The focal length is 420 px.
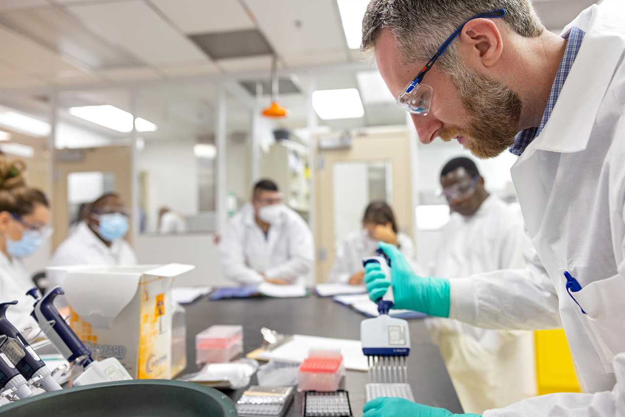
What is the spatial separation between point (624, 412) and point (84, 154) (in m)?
5.26

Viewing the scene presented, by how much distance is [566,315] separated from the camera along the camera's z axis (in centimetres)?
79

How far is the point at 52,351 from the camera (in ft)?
3.55

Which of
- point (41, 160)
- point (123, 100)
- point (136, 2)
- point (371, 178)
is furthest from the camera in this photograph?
point (41, 160)

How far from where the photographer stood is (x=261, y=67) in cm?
435

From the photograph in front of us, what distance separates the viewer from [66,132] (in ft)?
19.4

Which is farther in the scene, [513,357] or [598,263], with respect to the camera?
[513,357]

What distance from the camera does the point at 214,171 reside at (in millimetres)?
4707

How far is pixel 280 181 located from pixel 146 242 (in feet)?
5.51

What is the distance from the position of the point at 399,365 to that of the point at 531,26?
0.74 m

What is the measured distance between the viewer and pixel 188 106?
5.22 metres

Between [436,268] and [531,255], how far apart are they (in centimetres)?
115

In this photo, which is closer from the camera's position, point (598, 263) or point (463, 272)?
point (598, 263)

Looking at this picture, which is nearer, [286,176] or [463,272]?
[463,272]

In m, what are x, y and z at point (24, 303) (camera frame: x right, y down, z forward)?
(-1.20, 0.40, 1.76)

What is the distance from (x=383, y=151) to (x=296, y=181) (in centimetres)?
140

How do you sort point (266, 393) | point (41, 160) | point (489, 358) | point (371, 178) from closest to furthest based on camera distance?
point (266, 393) < point (489, 358) < point (371, 178) < point (41, 160)

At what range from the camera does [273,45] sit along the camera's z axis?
3.78 m

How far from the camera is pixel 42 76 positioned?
14.8ft

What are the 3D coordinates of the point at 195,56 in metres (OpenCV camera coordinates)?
(-1.13, -1.46, 4.04)

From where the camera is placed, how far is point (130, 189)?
4691 millimetres

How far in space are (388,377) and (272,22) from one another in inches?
121

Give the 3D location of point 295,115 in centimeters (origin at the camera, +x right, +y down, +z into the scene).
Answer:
(-24, -130, 590)
